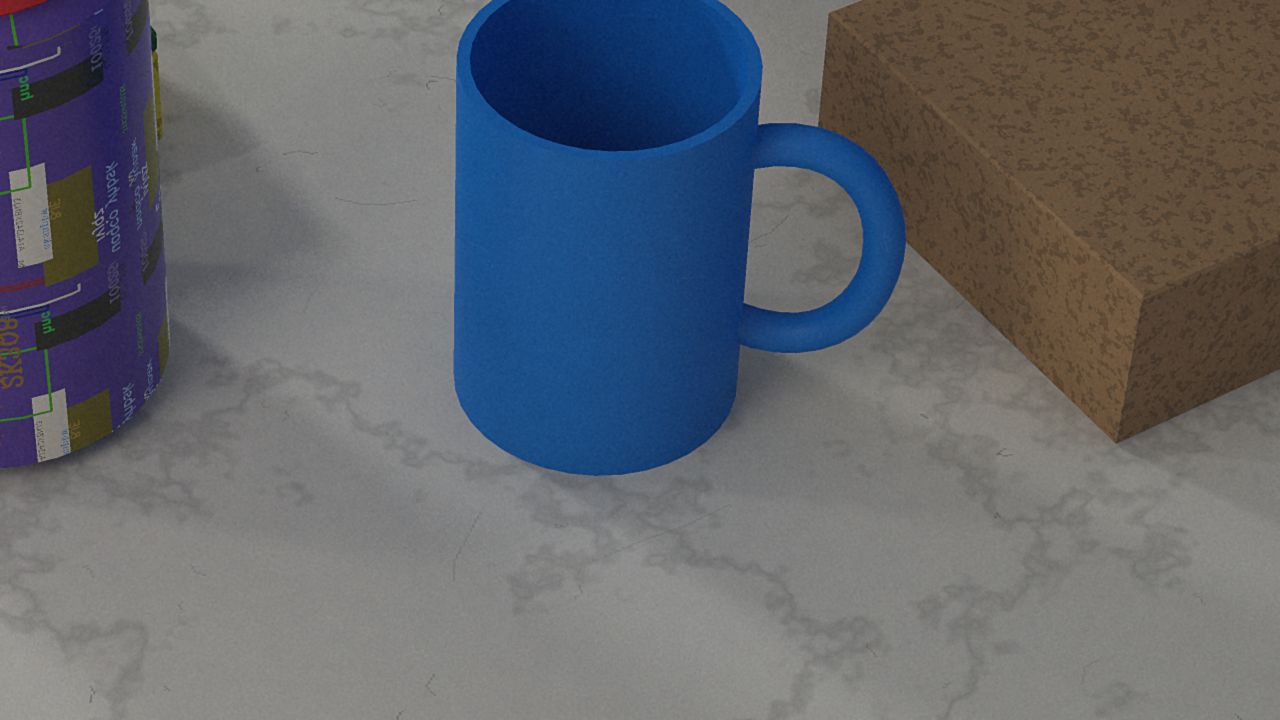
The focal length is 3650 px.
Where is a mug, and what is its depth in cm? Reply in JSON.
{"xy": [627, 241], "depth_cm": 81.8}
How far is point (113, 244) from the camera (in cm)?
82.9
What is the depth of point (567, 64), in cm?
86.6
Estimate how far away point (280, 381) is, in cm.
88.7
